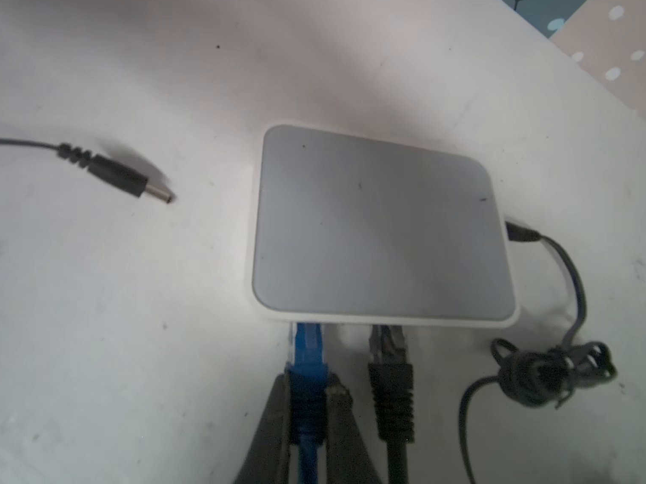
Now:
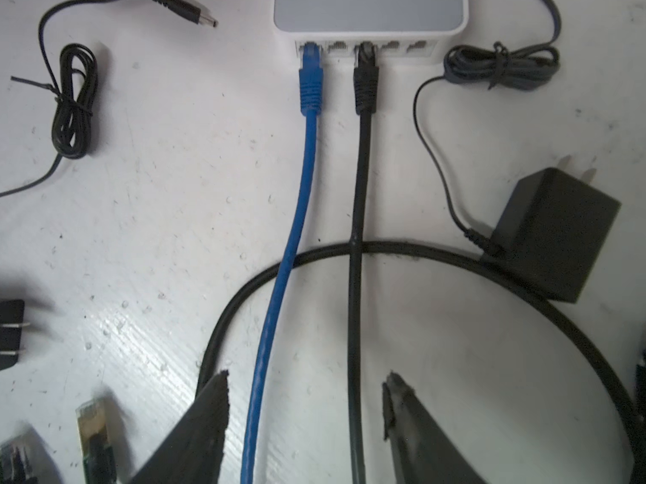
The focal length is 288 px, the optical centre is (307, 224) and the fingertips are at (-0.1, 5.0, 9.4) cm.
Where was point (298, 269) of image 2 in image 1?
out of view
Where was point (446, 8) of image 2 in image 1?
[493, 288]
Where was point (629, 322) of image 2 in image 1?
out of view
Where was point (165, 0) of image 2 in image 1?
[85, 159]
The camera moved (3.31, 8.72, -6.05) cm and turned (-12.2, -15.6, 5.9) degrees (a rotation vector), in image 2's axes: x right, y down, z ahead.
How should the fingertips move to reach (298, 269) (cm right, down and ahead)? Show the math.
Same point in image 1: out of view, so can't triangulate
Estimated depth ≈ 15.8 cm
Right of the camera ≈ -0.5 cm
Down from the camera ≈ 2.3 cm
Offset = (right, down, depth) - fingertips = (-0.5, 2.3, 15.8) - (-0.1, 5.0, 9.4) = (-0.4, -2.7, 6.4) cm
Between the fingers? no
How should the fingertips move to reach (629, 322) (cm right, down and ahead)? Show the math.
Same point in image 1: out of view, so can't triangulate
Estimated depth ≈ 14.5 cm
Right of the camera ≈ 16.3 cm
Down from the camera ≈ 4.6 cm
Offset = (right, down, depth) - fingertips = (16.3, 4.6, 14.5) - (-0.1, 5.0, 9.4) = (16.4, -0.4, 5.1) cm
Between the fingers? no
